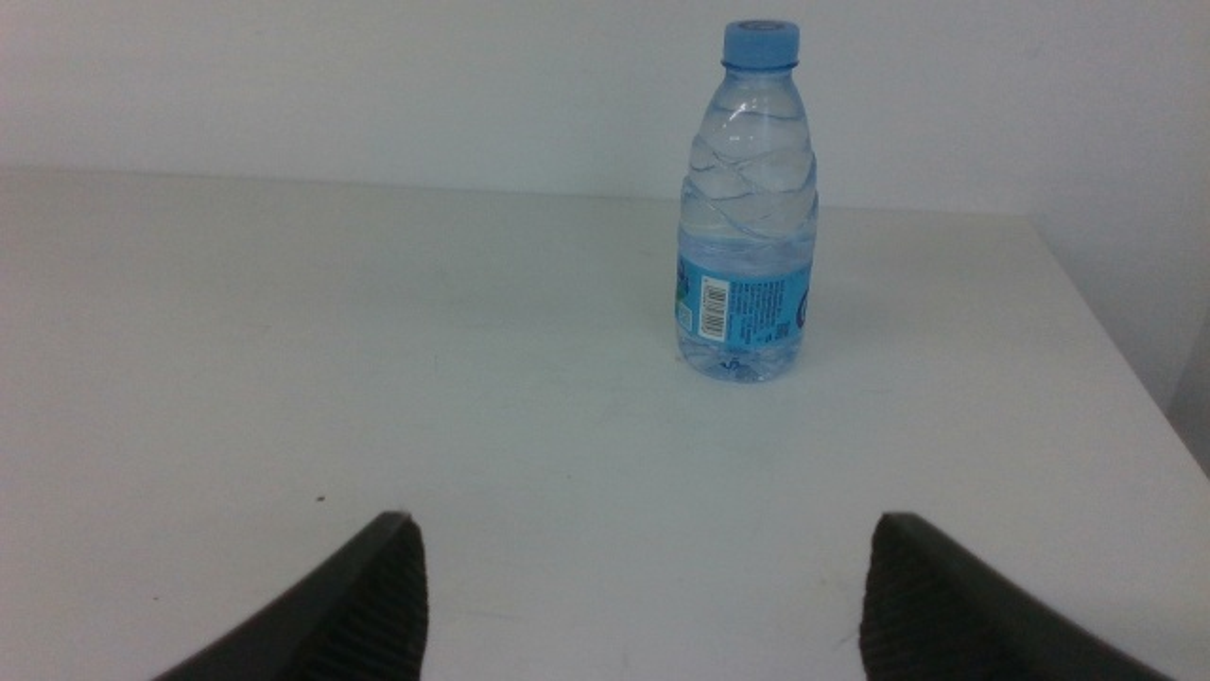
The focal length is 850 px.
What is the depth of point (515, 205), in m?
0.639
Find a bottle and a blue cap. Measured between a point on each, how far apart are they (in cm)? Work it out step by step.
Bottle: at (749, 199), depth ≈ 37.5 cm
Blue cap: at (759, 38), depth ≈ 34.7 cm
Difference across the image ≈ 6.0 cm
Depth difference = 37.5 - 34.7 = 2.8 cm
Straight-line distance = √(difference across the image² + depth difference²) = √(6.0² + 2.8²) = 6.6 cm
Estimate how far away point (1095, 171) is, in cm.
58.9
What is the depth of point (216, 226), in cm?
59.9
